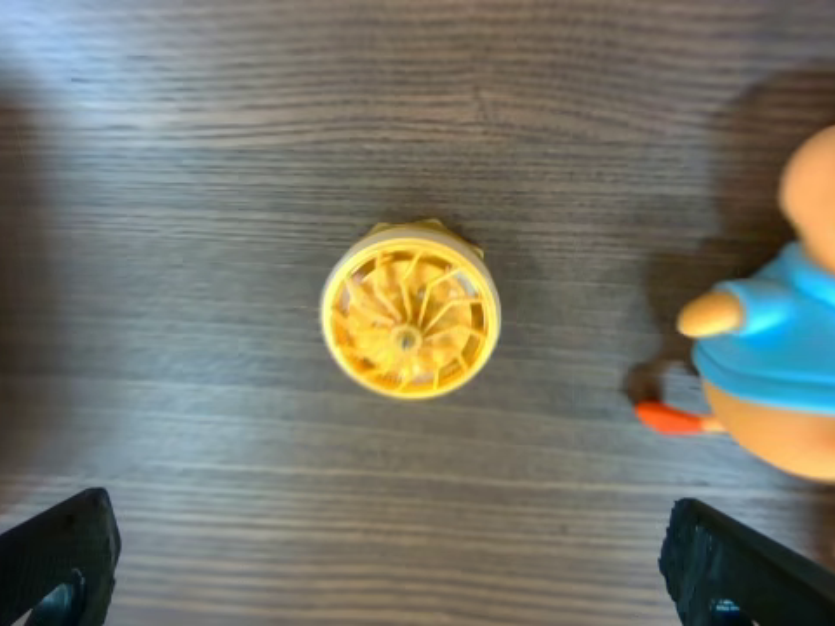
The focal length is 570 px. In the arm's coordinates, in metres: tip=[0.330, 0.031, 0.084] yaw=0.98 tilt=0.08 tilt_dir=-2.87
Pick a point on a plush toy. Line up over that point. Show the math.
Plush toy: at (825, 357)
Spot straight below the gripper: (417, 341)
Offset right in the image ≈ 0.100 m
Offset up in the image ≈ 0.008 m (measured in the arm's xy plane; from this camera angle, the point appears below the landing spot)
Image right, in the arm's axes = (cos(yaw), sin(yaw)) = (cos(0.98), sin(0.98)) = (0.557, 0.830)
Image up, in the arm's axes = (-sin(yaw), cos(yaw)) = (-0.830, 0.557)
Move = offset right · image right + offset up · image up = 0.100 · (0.557, 0.830) + 0.008 · (-0.830, 0.557) = (0.049, 0.087) m
Goal = tip + move = (0.330, 0.031) + (0.049, 0.087) = (0.379, 0.118) m
Length of the move = √(0.049² + 0.087²) = 0.100 m
Already lined up (within 0.02 m)? 0.100 ≥ 0.02, so no
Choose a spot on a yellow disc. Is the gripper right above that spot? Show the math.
Yellow disc: at (411, 310)
Spot straight below the gripper: (417, 341)
Offset right in the image ≈ -0.002 m
Offset up in the image ≈ 0.010 m
Image right, in the arm's axes = (cos(yaw), sin(yaw)) = (cos(0.98), sin(0.98)) = (0.557, 0.830)
Image up, in the arm's axes = (-sin(yaw), cos(yaw)) = (-0.830, 0.557)
Move = offset right · image right + offset up · image up = -0.002 · (0.557, 0.830) + 0.010 · (-0.830, 0.557) = (-0.009, 0.004) m
Goal = tip + move = (0.330, 0.031) + (-0.009, 0.004) = (0.321, 0.035) m
Length of the move = √((-0.009)² + 0.004²) = 0.010 m
Lined up (within 0.02 m)? 0.010 < 0.02, so yes
